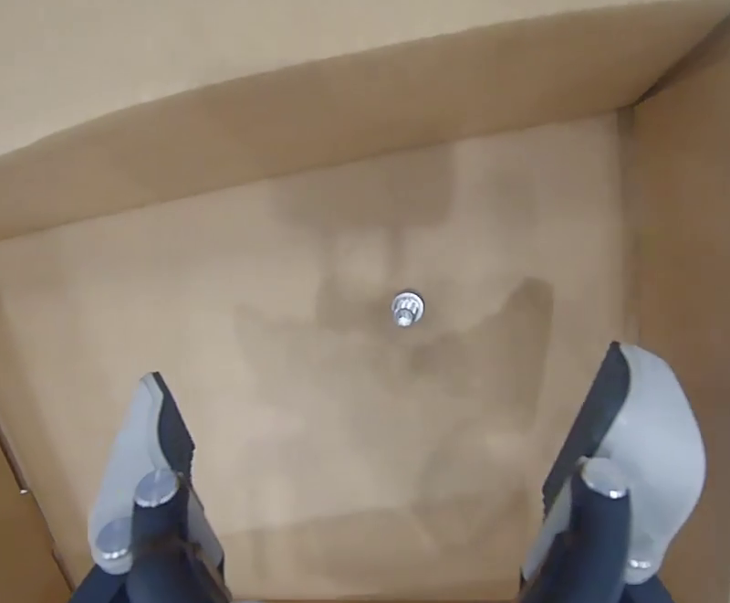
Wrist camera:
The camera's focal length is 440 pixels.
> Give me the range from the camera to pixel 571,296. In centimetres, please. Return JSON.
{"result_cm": 15.8}
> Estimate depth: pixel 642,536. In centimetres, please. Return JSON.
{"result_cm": 7.4}
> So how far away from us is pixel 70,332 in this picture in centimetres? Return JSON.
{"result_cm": 19.3}
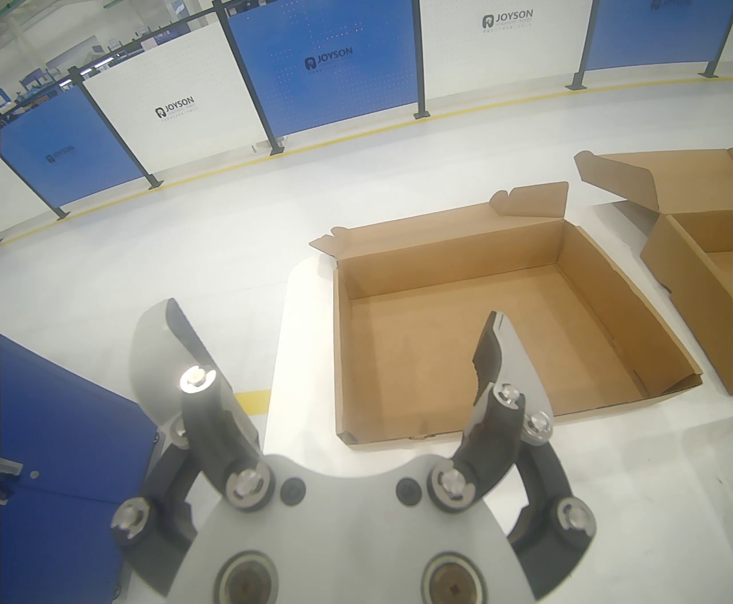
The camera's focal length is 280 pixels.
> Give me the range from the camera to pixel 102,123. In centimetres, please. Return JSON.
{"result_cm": 240.1}
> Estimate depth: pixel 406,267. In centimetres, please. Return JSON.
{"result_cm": 38.5}
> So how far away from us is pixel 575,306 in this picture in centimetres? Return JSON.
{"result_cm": 33.2}
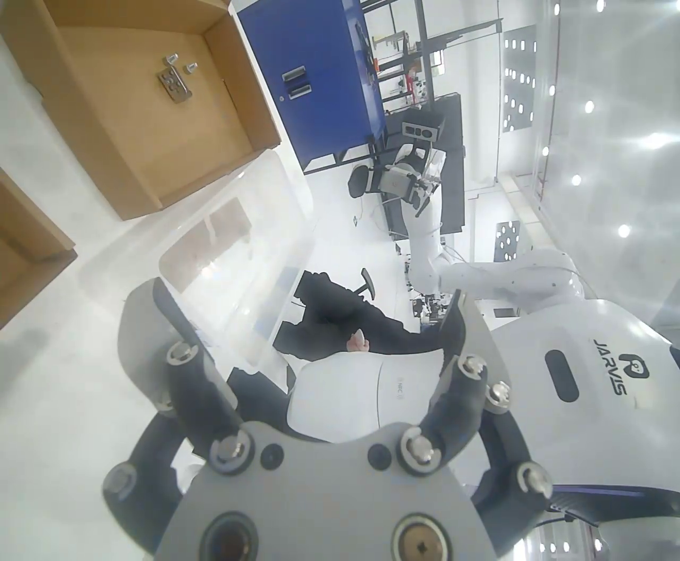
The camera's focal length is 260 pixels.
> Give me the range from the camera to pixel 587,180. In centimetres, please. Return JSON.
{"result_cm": 474.9}
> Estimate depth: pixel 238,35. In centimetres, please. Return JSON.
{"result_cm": 38.8}
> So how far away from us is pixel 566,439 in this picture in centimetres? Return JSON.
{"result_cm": 27.5}
